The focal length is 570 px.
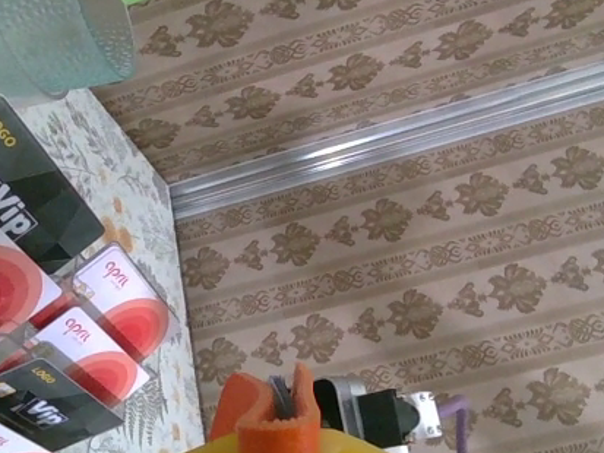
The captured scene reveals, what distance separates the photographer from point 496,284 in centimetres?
75.5

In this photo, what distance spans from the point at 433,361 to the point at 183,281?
0.366 meters

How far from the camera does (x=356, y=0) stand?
0.621 m

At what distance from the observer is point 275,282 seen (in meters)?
0.806

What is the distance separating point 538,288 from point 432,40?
34.1 centimetres

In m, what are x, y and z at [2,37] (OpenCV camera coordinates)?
(-0.147, -0.093, 0.275)

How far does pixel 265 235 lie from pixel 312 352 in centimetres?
18.8

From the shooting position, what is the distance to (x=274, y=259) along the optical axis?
0.820 meters

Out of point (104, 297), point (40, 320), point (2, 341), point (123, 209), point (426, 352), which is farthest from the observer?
point (426, 352)

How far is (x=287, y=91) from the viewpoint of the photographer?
0.728m

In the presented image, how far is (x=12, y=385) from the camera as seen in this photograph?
0.846ft

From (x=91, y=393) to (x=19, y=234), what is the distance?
0.097 m

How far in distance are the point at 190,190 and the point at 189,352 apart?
256 mm

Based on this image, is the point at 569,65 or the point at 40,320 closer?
the point at 40,320

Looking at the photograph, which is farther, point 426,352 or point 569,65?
point 569,65

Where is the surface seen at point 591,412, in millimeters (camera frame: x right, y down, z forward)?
(341, 220, 674)

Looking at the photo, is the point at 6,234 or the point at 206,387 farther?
the point at 206,387

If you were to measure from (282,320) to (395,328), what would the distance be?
0.152 meters

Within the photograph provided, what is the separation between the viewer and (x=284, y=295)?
79.5cm

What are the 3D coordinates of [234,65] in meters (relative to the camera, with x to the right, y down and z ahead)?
(-0.079, -0.186, 0.665)

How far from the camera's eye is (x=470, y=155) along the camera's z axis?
2.734 ft

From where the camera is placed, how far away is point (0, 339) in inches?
9.23

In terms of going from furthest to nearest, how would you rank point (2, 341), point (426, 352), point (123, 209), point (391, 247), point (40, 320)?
point (391, 247) → point (426, 352) → point (123, 209) → point (40, 320) → point (2, 341)
